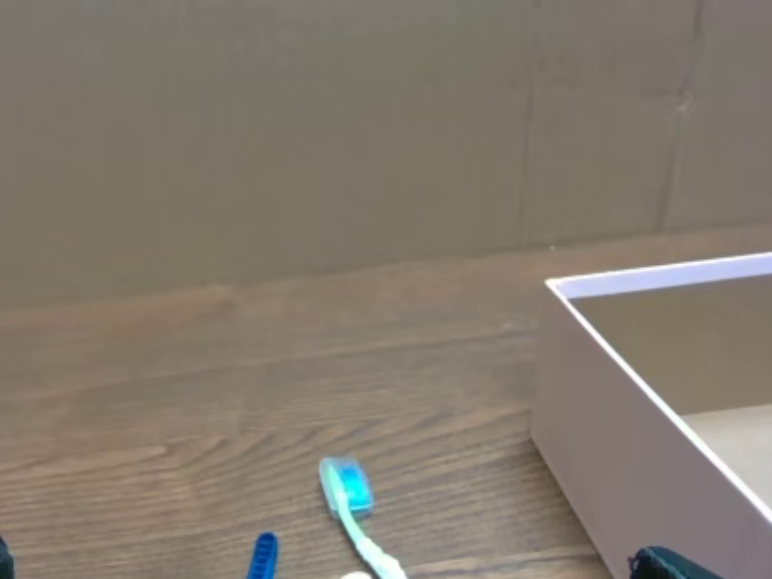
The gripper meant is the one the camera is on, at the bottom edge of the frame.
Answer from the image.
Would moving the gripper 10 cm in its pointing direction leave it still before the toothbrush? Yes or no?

Yes

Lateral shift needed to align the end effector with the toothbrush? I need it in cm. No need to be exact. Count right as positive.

1

